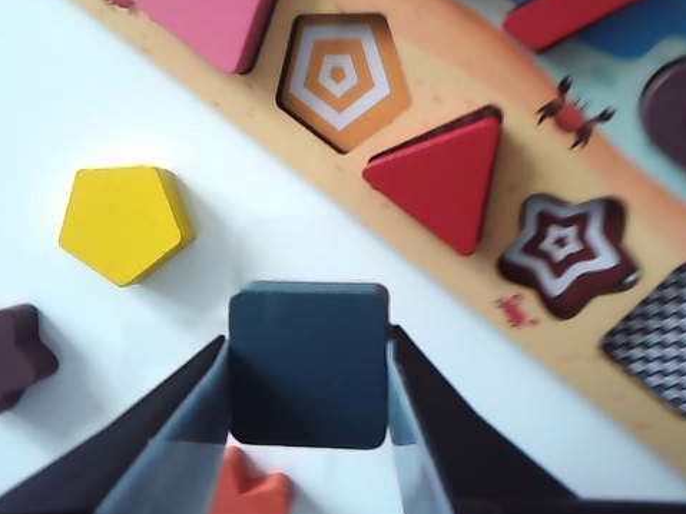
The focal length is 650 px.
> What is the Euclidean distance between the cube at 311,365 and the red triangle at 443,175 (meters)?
approximately 0.07 m
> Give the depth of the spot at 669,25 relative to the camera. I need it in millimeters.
approximately 147 mm
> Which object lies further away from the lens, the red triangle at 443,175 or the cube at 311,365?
the red triangle
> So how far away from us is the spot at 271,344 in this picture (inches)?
approximately 4 in
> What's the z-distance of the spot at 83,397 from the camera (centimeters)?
approximately 21 cm
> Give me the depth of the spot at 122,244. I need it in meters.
approximately 0.18 m
